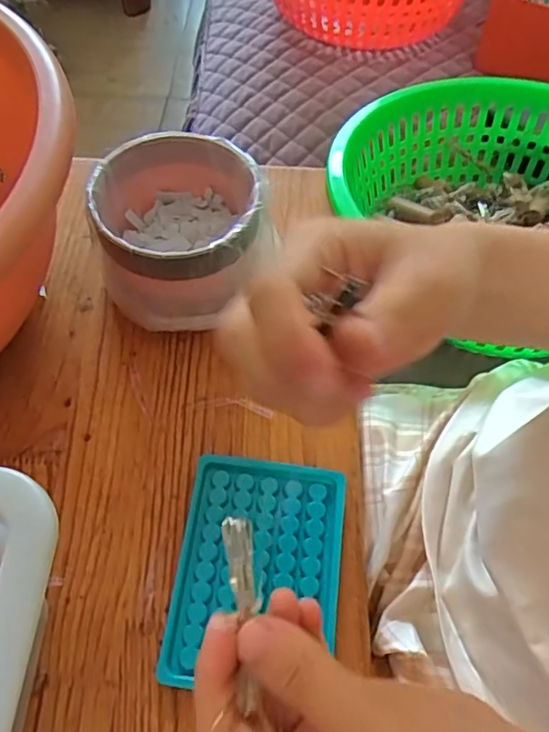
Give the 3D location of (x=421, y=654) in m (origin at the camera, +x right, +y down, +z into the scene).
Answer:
(0.085, 0.168, 0.343)

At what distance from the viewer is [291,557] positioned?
356 mm

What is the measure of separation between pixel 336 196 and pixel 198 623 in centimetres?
35.3

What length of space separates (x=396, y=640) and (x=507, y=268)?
228 mm

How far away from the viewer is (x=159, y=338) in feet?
1.402

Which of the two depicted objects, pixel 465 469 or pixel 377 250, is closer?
pixel 377 250

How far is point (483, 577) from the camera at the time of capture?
0.329m

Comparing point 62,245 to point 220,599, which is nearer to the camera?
point 220,599

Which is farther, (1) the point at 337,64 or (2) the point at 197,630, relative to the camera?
(1) the point at 337,64

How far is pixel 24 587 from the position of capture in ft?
0.781

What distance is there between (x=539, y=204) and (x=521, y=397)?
0.946 feet

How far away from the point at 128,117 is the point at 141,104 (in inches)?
3.69

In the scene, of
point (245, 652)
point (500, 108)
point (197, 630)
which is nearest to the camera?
point (245, 652)

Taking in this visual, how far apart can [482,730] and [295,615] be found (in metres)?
0.069

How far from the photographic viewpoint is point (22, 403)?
399 mm

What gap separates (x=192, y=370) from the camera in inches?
16.60

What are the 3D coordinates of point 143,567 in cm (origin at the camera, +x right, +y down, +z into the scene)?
(-7.9, 12.0, 35.0)

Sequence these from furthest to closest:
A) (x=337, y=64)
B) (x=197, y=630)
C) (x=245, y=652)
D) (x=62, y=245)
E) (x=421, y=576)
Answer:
(x=337, y=64), (x=62, y=245), (x=421, y=576), (x=197, y=630), (x=245, y=652)

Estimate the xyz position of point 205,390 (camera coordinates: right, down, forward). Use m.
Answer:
(-0.049, 0.017, 0.414)

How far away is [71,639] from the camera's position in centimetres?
33.0

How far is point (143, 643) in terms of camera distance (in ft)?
1.086

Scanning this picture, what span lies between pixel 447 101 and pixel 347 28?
22.1 centimetres

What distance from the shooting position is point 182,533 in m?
0.362
